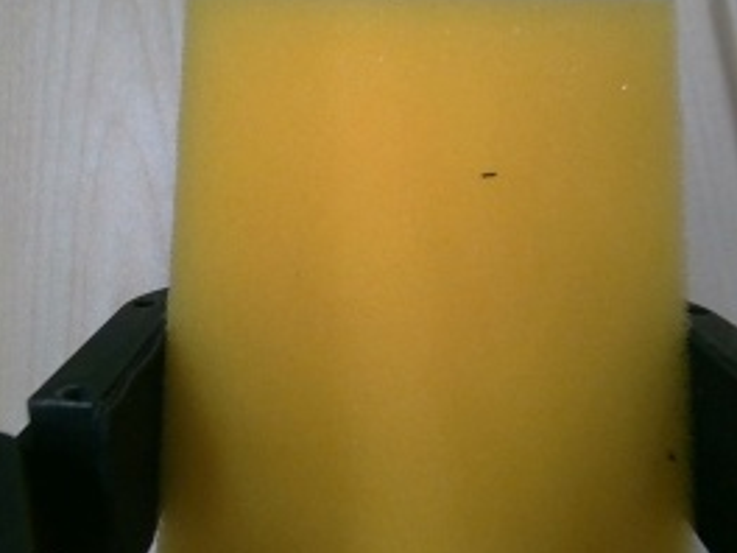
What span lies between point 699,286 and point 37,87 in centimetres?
17.2

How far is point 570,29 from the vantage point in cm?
7.7

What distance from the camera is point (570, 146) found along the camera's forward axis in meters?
0.08

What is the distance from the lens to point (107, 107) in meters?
0.15

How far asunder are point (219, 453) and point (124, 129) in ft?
0.35

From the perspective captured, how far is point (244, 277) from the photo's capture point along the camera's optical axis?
7.5 centimetres

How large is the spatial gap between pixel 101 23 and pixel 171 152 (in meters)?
0.04

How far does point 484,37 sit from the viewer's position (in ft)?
0.25

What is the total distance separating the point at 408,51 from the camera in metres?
0.08

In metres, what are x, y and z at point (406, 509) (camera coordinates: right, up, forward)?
(0.004, -0.028, 0.072)

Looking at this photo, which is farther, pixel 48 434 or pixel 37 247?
pixel 37 247

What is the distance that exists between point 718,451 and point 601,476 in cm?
1.4

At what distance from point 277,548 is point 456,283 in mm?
38

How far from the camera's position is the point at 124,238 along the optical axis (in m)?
0.15

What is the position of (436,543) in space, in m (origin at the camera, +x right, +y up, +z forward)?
(0.008, -0.032, 0.072)

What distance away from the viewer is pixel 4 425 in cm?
14.1

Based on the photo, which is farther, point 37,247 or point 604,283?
point 37,247

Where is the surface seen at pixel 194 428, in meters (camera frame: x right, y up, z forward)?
(-0.022, -0.019, 0.074)

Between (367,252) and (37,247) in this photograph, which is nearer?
(367,252)

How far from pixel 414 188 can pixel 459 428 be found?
1.17 inches

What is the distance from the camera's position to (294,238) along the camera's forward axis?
0.244ft
